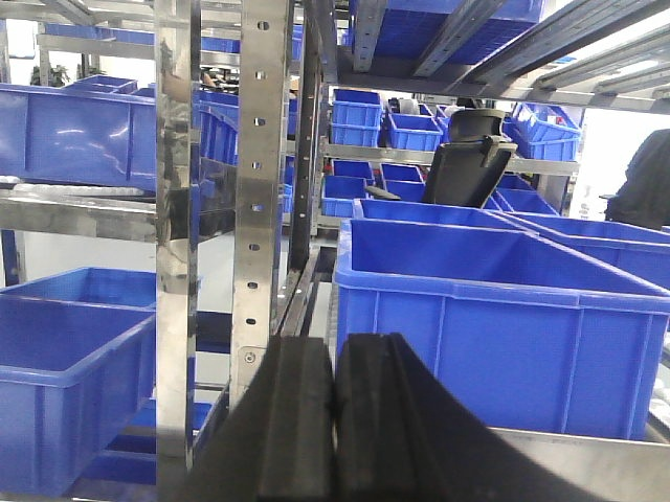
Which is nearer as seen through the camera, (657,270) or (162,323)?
(162,323)

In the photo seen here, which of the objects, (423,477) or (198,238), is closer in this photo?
(423,477)

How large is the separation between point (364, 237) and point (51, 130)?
61.4 centimetres

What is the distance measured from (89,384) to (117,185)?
417 mm

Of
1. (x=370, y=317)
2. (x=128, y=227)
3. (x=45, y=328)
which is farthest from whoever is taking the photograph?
(x=45, y=328)

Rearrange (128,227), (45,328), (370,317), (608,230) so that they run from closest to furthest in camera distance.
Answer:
(370,317) < (128,227) < (45,328) < (608,230)

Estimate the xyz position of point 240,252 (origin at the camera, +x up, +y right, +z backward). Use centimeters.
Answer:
(-2.4, -10.8, -61.6)

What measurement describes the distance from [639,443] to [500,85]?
3.114 ft

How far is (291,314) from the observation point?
0.92m

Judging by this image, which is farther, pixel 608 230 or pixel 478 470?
pixel 608 230

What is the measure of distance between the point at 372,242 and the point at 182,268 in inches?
16.92

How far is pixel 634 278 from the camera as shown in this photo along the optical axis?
584mm

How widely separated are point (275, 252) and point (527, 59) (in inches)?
25.37

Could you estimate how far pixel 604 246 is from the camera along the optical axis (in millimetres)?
995

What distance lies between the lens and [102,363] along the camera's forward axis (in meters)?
0.72

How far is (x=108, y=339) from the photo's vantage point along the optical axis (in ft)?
3.21

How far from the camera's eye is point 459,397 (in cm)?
53.4

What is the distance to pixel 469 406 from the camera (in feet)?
1.76

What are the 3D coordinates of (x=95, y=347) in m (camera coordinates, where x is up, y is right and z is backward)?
(-0.216, -0.439, -0.977)

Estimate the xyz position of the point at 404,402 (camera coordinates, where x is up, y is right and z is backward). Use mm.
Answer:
(-28, 12, -86)

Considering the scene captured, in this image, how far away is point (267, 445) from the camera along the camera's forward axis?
7.7 centimetres

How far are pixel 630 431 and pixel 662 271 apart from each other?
593 mm

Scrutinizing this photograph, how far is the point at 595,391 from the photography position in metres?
0.53
